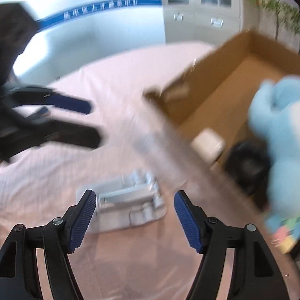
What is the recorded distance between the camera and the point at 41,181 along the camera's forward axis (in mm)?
192

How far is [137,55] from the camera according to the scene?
54.5 centimetres

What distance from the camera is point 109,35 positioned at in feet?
3.44

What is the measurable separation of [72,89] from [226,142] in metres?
0.45

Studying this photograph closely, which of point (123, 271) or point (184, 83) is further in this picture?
point (184, 83)

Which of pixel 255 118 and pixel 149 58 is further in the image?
pixel 149 58

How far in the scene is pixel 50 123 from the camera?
82mm

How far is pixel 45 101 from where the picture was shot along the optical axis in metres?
0.13

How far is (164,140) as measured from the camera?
22.9 centimetres

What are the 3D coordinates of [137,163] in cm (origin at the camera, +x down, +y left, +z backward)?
(1.9, 1.8, -20.6)

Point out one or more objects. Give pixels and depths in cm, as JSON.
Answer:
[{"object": "silver folding stand", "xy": [128, 207], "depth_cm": 15.2}]

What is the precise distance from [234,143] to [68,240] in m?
0.22

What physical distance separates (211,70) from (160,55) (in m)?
0.44

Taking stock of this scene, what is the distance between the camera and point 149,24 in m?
1.09

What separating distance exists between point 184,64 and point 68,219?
1.767 ft

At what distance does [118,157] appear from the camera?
216 mm

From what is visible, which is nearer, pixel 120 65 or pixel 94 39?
pixel 120 65

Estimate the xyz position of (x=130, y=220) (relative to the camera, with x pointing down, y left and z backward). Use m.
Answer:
(0.078, 0.021, -0.147)
